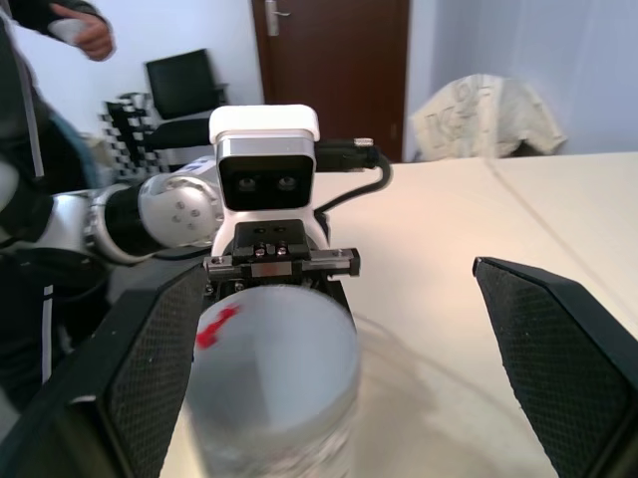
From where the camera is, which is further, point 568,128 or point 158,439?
point 568,128

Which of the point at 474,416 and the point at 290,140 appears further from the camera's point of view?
the point at 474,416

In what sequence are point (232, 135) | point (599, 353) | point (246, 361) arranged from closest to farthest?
point (599, 353)
point (246, 361)
point (232, 135)

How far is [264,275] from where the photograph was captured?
18.1cm

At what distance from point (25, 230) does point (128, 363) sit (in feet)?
0.89

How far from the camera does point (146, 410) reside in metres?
0.06

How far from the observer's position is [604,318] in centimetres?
6.6

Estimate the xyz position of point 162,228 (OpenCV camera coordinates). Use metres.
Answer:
(-0.110, -0.005, 0.285)

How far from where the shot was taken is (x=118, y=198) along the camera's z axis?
29.6 centimetres

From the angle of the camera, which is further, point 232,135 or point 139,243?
point 139,243

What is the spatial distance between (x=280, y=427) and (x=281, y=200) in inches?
4.42

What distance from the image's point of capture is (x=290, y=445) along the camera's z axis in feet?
0.34

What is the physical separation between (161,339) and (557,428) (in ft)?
0.24

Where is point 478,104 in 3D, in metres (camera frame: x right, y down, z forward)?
(0.534, -0.429, 1.284)

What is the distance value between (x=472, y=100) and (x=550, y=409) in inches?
56.46

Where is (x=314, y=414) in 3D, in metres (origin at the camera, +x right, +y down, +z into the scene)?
(0.000, 0.047, 0.103)

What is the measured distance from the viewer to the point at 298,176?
17.9cm

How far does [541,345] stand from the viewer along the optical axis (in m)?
0.07

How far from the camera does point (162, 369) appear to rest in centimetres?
7.0

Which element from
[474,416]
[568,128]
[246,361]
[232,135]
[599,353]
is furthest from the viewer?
[568,128]

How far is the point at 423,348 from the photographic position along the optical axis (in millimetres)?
329

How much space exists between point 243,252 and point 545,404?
0.14m

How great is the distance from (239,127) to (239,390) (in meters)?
0.11
